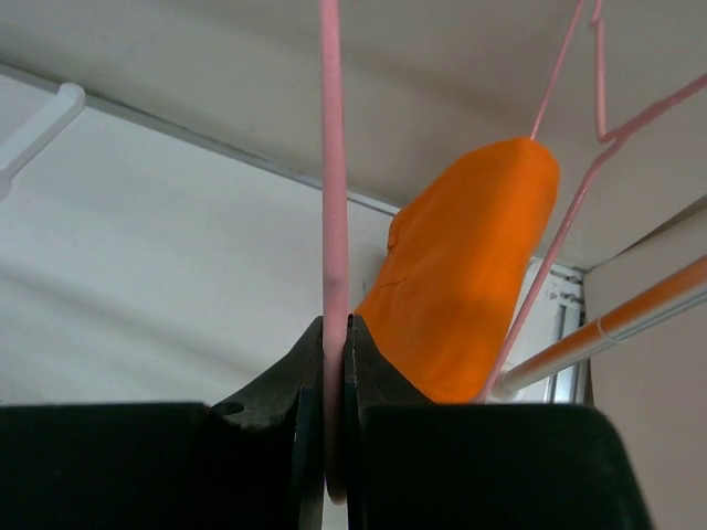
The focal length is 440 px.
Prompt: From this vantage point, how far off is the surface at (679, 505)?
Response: 0.403 metres.

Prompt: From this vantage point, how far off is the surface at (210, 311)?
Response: 0.539 metres.

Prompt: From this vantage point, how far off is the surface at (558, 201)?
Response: 0.526 metres.

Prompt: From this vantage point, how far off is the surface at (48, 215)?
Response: 0.563 metres.

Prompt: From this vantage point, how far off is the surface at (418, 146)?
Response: 0.522 metres.

